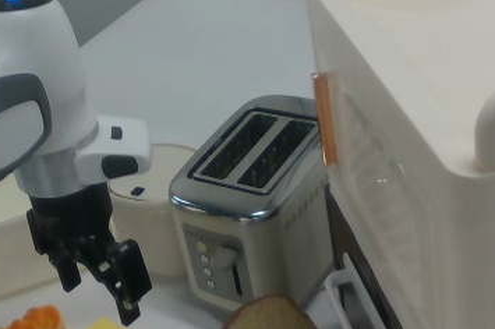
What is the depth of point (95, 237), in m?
0.793
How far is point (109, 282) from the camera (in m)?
0.812
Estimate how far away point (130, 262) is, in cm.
78.6
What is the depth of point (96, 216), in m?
0.785
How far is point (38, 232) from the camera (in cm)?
87.1
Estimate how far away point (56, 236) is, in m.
0.788
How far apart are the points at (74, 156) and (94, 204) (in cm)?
6.3
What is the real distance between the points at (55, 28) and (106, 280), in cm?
25.9
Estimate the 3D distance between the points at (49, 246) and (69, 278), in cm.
4.1
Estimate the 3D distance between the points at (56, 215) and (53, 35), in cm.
17.5
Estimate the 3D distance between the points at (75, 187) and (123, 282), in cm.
10.7
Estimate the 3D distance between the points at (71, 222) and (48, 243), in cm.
12.5
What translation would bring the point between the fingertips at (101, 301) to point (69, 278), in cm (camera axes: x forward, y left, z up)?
2.0, 3.5, 2.1
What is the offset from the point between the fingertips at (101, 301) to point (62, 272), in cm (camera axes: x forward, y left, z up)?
1.0, 4.1, 2.9
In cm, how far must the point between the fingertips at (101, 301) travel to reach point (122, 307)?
5.7
